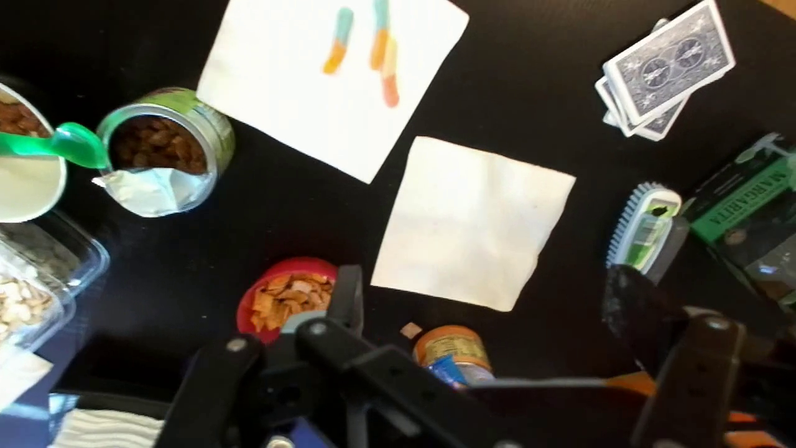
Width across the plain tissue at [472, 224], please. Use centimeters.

16.8 cm

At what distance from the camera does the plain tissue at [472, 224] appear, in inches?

18.3 in

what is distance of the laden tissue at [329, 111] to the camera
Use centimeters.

39.6 cm

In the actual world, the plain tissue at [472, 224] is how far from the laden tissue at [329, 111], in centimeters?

18.0 cm

